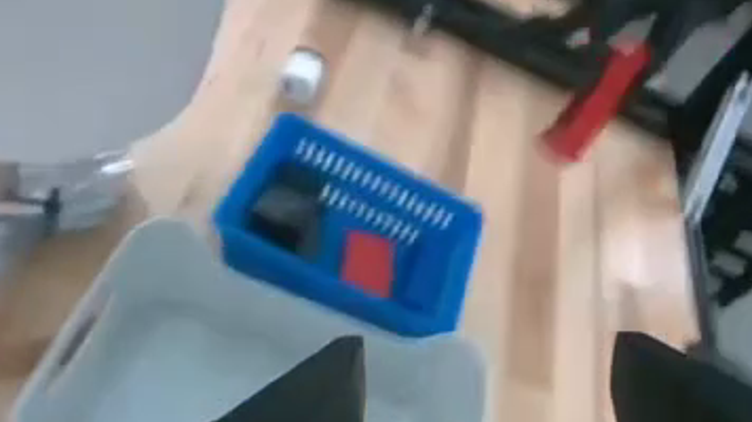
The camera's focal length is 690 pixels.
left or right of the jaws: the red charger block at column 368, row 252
I'd say left.

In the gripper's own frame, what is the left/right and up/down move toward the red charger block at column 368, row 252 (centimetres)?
It's 5.7 centimeters to the left and 10.9 centimeters down.

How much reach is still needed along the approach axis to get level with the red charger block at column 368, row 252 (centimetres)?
Roughly 34.3 centimeters ahead of the tips.

